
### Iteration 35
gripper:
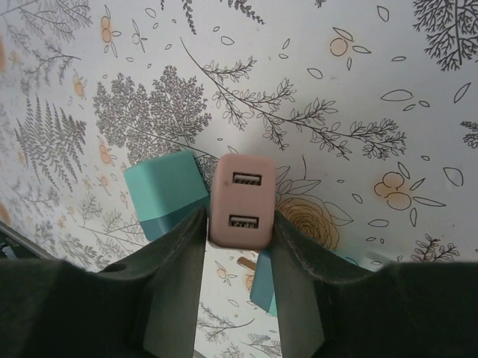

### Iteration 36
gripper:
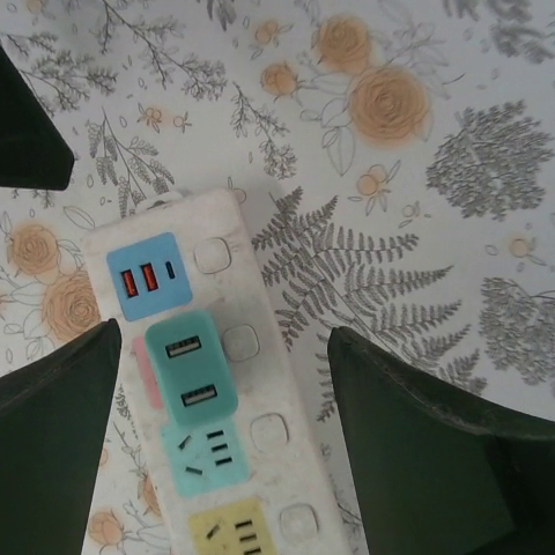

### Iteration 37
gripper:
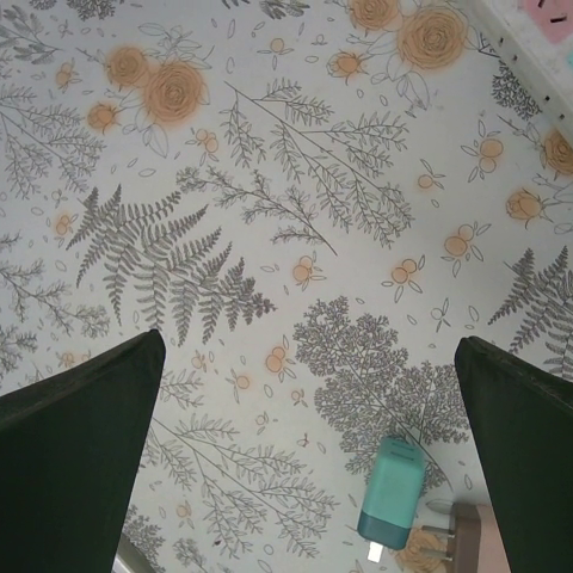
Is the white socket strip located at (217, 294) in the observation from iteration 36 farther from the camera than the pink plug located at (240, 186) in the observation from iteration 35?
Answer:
yes
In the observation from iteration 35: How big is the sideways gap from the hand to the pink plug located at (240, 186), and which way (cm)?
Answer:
0.2 centimetres to the right
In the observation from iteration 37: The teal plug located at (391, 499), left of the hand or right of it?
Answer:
right
